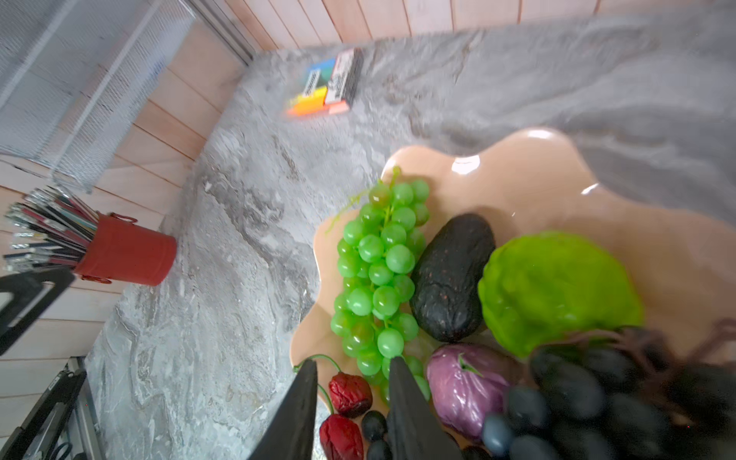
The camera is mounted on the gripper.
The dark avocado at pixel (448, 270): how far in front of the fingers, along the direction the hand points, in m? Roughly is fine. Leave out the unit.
0.09

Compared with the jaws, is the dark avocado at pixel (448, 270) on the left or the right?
right

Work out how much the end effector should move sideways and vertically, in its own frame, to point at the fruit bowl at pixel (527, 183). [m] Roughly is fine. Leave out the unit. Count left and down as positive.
(-0.13, -0.03)

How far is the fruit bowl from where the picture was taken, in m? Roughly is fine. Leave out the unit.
0.19

